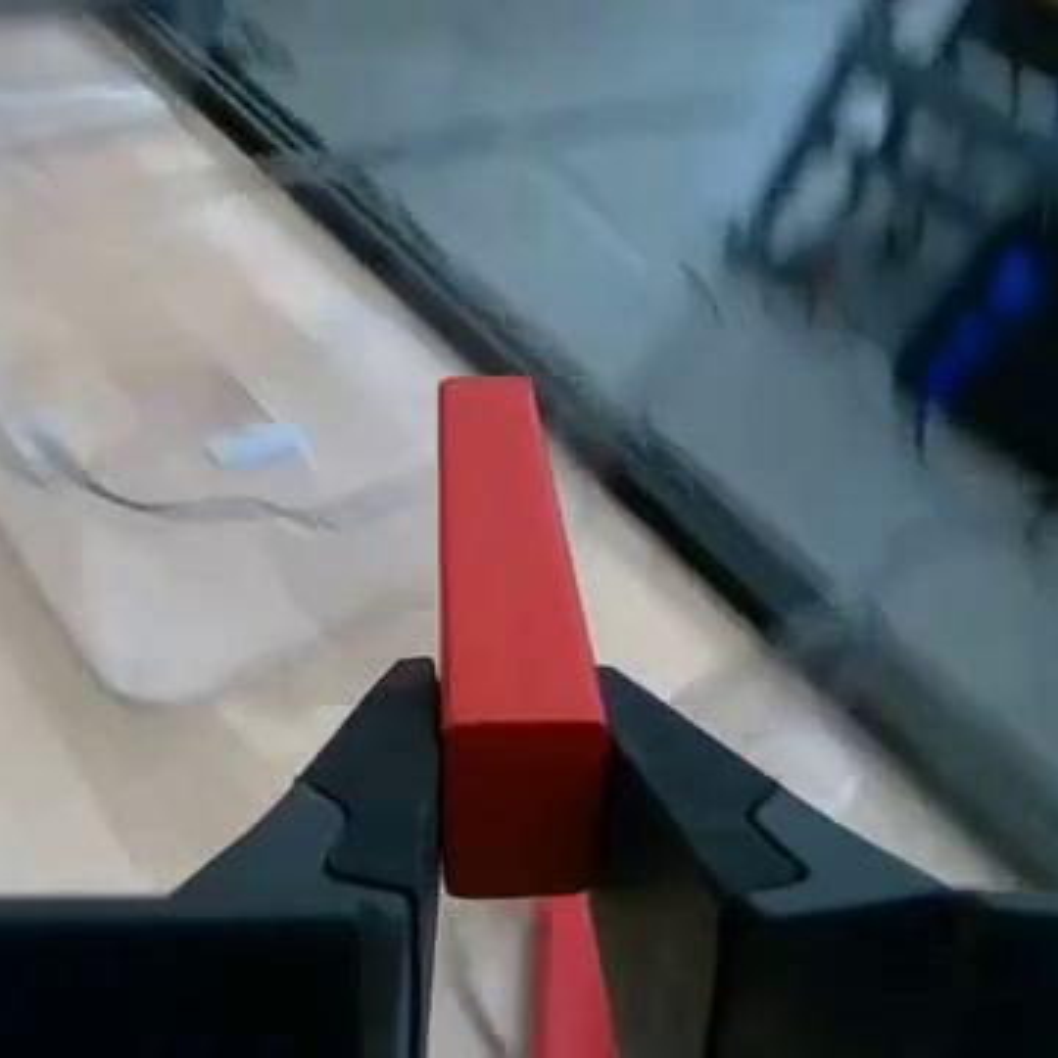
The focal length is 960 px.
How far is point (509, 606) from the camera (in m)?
0.099
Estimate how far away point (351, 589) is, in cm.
35.9
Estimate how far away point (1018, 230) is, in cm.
207.1
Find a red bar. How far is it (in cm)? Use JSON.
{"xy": [524, 724], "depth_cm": 8.3}
